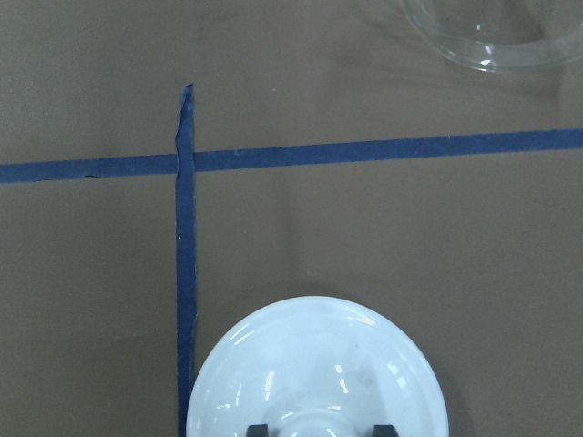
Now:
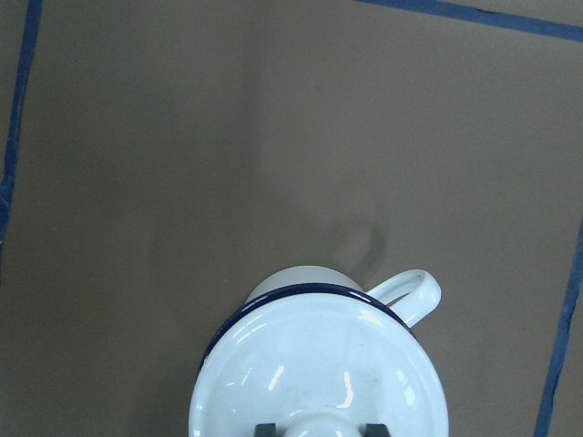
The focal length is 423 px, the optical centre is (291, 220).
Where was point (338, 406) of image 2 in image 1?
moved
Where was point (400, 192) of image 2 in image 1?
out of view
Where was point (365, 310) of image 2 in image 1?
moved
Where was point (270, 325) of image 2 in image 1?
moved
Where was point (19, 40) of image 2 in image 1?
[171, 305]
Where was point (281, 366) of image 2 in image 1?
moved
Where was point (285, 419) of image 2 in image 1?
moved
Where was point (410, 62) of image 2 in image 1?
out of view
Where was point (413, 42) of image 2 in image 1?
out of view
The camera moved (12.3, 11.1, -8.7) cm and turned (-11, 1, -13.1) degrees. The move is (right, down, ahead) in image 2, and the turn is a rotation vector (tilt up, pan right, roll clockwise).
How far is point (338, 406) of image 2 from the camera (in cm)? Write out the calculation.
Match in image 1: it moved, so can't triangulate
Estimated depth: about 15.6 cm
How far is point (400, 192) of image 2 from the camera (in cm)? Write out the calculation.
Match in image 1: out of view, so can't triangulate
Estimated depth: about 28.9 cm
